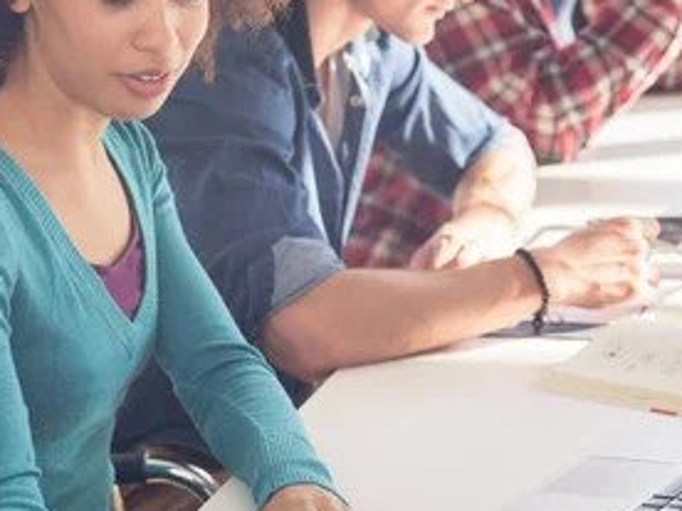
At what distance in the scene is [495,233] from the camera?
2606 millimetres

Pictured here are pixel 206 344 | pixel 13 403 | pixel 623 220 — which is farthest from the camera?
pixel 623 220

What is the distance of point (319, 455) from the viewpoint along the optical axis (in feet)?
6.02

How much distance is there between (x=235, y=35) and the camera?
2.25m

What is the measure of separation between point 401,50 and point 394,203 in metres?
0.26

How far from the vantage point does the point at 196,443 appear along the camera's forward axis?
2.24 meters

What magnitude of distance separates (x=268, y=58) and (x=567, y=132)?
0.94 meters

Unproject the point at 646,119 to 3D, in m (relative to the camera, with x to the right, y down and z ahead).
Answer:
(0.48, -0.21, 3.47)

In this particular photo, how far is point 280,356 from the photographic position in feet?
6.97

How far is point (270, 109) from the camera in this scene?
2230 millimetres

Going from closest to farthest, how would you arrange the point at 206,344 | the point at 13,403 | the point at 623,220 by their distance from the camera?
the point at 13,403 → the point at 206,344 → the point at 623,220

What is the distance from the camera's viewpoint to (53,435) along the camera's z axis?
176 cm

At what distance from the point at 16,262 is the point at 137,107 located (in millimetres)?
176

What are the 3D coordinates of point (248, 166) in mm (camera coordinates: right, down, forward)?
(-91, -88, 2183)

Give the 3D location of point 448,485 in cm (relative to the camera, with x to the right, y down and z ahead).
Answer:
(9, 18, 176)

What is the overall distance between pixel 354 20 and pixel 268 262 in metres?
0.41

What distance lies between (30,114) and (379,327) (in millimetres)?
467

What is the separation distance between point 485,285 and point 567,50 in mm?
1074

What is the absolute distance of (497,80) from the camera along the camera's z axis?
3.13 metres

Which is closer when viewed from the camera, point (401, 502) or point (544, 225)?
point (401, 502)

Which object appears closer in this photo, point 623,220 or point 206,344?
point 206,344

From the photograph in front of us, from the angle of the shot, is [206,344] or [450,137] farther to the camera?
[450,137]

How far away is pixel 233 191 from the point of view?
85.3 inches
